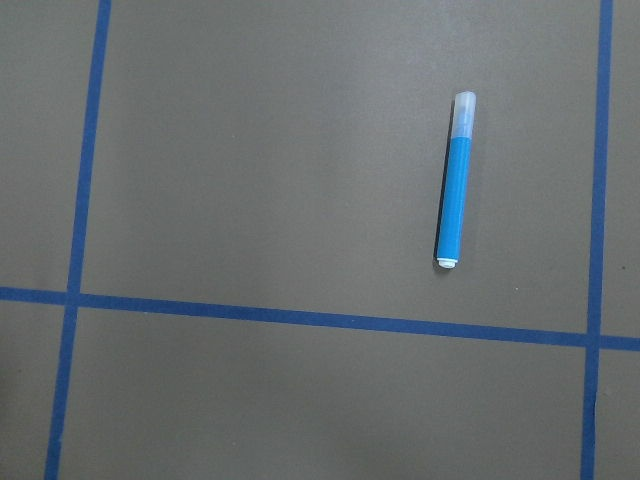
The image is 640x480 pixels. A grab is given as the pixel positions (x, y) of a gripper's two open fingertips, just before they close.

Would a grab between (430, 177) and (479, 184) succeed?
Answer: Yes

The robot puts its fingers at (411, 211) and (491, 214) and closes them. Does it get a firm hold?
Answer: Yes

